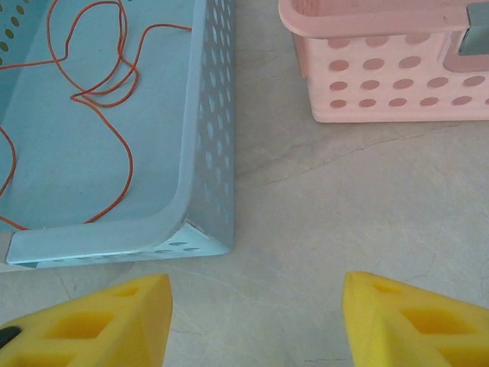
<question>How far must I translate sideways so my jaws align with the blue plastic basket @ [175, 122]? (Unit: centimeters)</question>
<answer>5.2 centimeters to the left</answer>
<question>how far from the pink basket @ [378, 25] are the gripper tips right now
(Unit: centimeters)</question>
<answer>roughly 9.8 centimeters</answer>
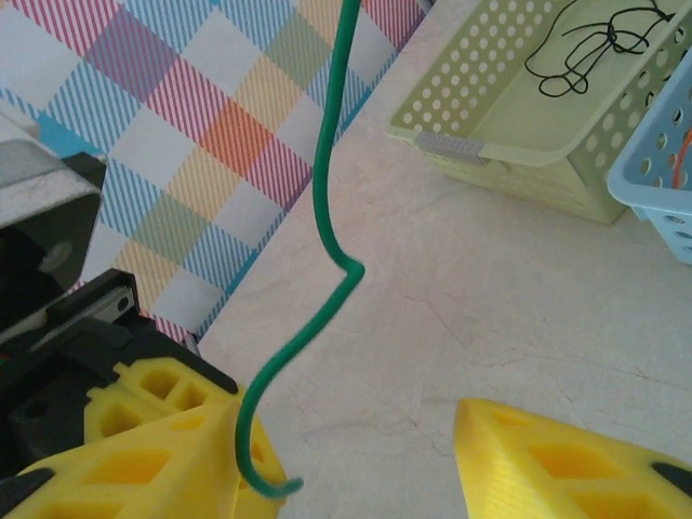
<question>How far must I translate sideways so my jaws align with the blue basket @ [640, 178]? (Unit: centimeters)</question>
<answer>14.4 centimeters to the right</answer>
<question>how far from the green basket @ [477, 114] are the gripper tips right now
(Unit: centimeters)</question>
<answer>roughly 40.6 centimeters</answer>
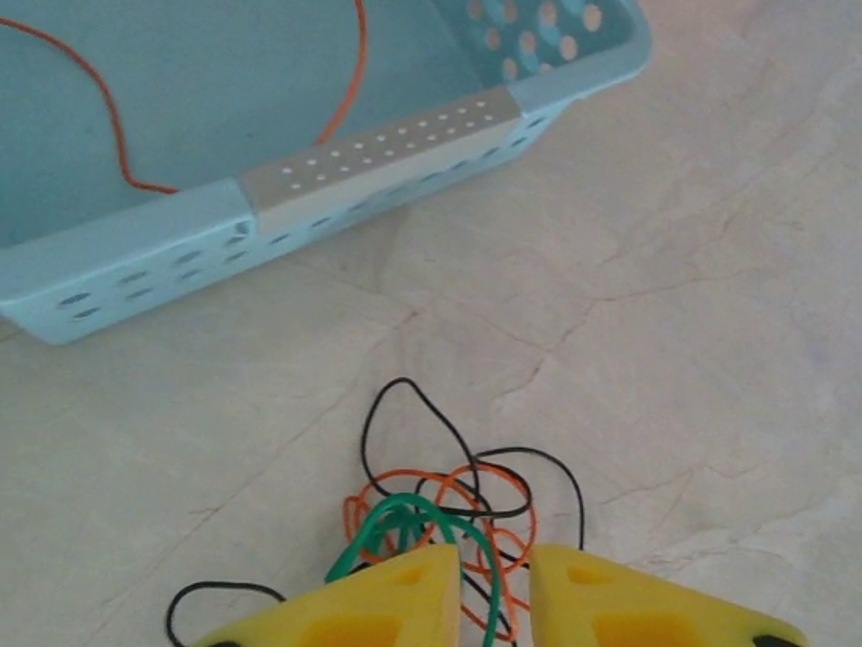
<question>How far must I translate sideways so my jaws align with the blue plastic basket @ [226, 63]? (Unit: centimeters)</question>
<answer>9.8 centimeters to the left</answer>
